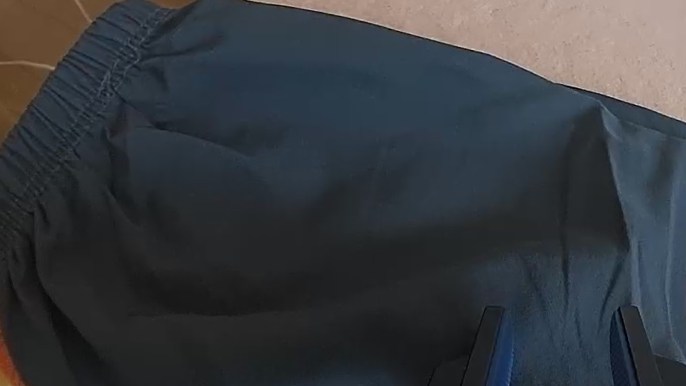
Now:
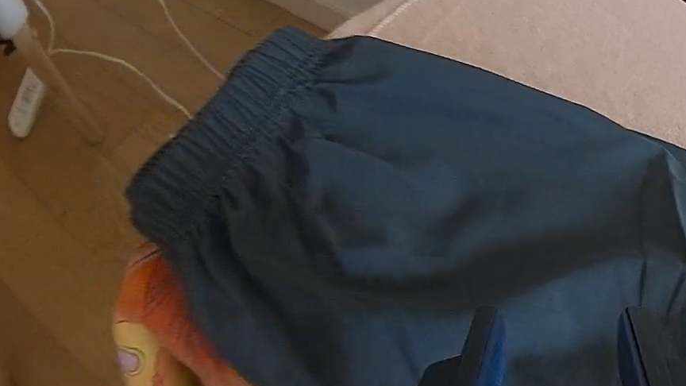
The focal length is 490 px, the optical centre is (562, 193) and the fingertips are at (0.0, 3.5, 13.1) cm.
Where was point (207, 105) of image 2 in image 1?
[30, 104]
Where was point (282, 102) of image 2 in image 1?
[108, 88]
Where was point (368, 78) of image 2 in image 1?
[203, 45]
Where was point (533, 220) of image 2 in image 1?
[417, 205]
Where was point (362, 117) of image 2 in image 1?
[198, 95]
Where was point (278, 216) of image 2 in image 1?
[96, 231]
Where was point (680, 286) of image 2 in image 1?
[617, 278]
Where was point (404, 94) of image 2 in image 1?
[250, 61]
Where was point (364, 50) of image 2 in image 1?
[205, 12]
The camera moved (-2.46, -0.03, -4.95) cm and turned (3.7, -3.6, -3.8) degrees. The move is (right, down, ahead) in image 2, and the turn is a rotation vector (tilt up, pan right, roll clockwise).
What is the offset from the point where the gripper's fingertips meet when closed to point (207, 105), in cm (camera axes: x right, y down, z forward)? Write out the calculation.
In image 1: (30, 104)
Lens distortion: too large to triangulate
Estimated depth ≈ 13.5 cm
Right of the camera ≈ -12.3 cm
Down from the camera ≈ -3.1 cm
From the fingertips = (right, down, depth) − fingertips = (-12.3, -3.1, 13.5) − (0.0, 3.5, 13.1) = (-12.3, -6.6, 0.4) cm
If I closed now, would that point be between the fingertips? no
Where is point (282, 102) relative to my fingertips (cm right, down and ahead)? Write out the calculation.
In image 1: (108, 88)
Lens distortion: too large to triangulate
Estimated depth ≈ 15.7 cm
Right of the camera ≈ -10.4 cm
Down from the camera ≈ -3.4 cm
From the fingertips = (right, down, depth) − fingertips = (-10.4, -3.4, 15.7) − (0.0, 3.5, 13.1) = (-10.4, -6.9, 2.6) cm
If I closed now, would that point be between the fingertips? no
